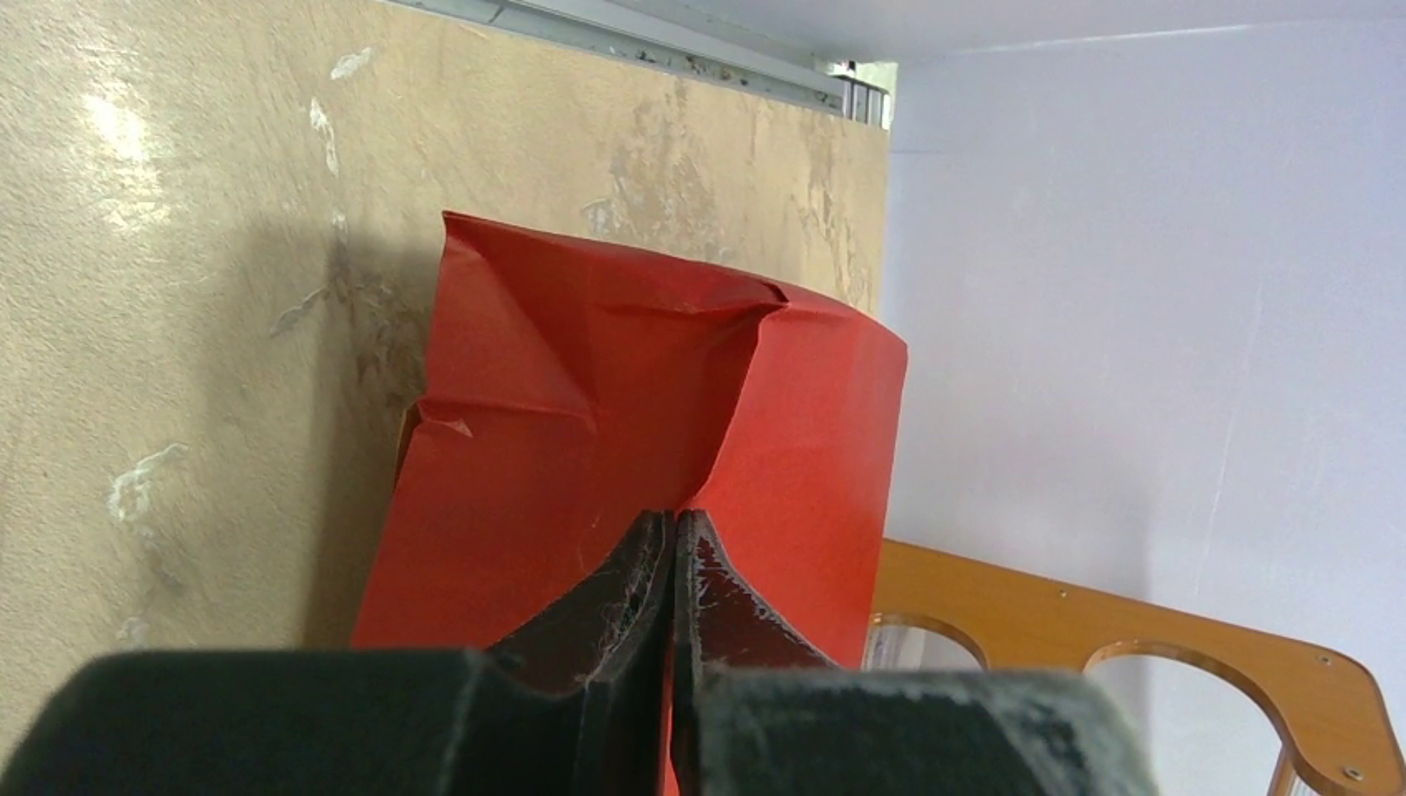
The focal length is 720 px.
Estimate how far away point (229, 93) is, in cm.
15.5
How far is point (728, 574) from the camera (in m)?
0.104
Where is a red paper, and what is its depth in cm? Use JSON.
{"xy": [657, 382], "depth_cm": 16.1}
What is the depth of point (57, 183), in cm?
13.3
